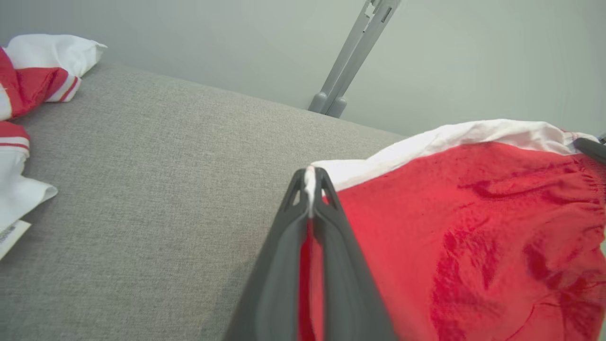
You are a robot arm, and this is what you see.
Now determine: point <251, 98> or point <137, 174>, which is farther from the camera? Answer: Point <251, 98>
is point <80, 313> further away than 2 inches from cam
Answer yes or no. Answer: Yes
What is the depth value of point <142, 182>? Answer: 7.5 inches
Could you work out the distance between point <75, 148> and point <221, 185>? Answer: 4.8 inches
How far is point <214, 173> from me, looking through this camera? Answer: 8.7 inches
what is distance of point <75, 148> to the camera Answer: 7.4 inches
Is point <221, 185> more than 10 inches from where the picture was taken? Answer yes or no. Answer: No
